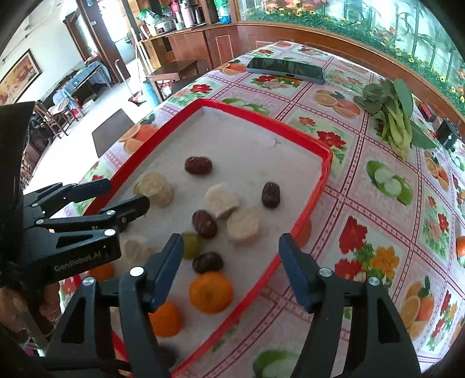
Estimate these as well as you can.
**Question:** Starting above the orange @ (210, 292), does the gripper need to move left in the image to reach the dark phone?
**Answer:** no

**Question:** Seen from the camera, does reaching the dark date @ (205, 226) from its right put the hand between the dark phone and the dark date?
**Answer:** yes

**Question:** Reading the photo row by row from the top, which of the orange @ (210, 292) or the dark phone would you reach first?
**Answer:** the dark phone

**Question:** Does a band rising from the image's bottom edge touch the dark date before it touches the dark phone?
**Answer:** yes

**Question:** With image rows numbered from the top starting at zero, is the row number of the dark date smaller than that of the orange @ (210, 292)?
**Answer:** yes

